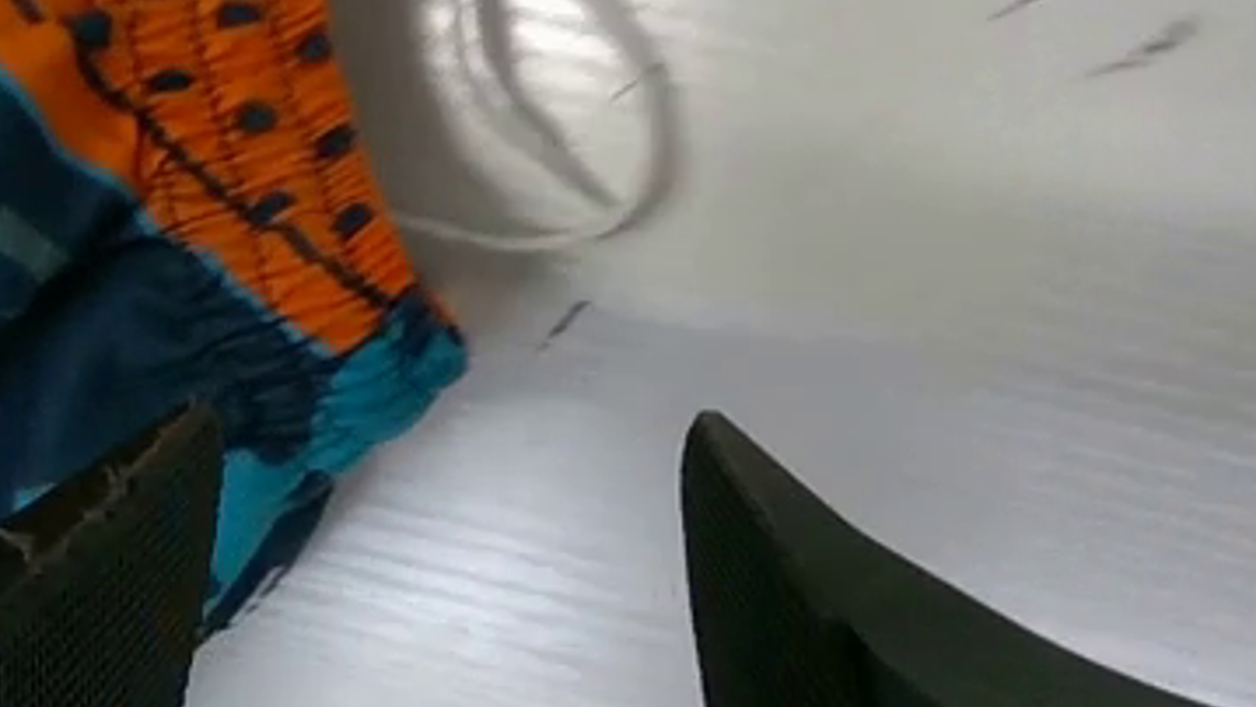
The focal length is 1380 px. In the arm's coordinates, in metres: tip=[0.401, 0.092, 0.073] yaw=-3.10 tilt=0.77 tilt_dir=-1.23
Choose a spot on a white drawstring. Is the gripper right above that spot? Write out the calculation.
White drawstring: at (641, 138)
Where the gripper would land: (572, 341)
Error right in the picture: about 0.010 m
Error up in the picture: about 0.031 m
Picture right, in the arm's axes = (cos(yaw), sin(yaw)) = (cos(-3.10), sin(-3.10)) = (-0.999, -0.042)
Picture up, in the arm's axes = (-sin(yaw), cos(yaw)) = (0.042, -0.999)
Move = error right * picture right + error up * picture up = 0.010 * (-0.999, -0.042) + 0.031 * (0.042, -0.999) = (-0.009, -0.031) m
Target = tip + move = (0.401, 0.092) + (-0.009, -0.031) = (0.392, 0.061) m
Length of the move = sqrt((-0.009)^2 + (-0.031)^2) = 0.032 m
Lined up (within 0.02 m)? 0.032 >= 0.02, so no
